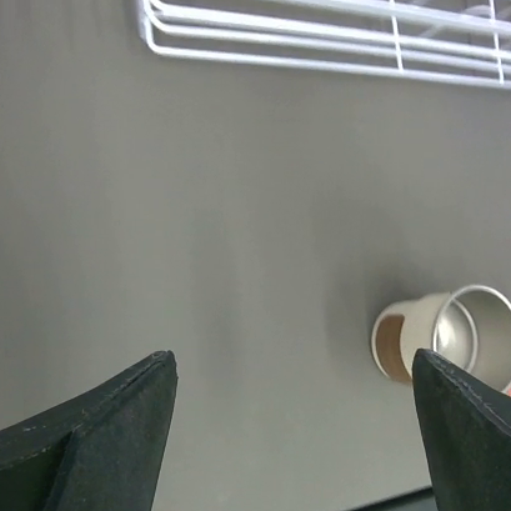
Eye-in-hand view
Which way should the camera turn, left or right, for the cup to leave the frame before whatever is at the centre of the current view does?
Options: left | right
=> left
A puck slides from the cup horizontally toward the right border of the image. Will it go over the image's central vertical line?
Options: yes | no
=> no
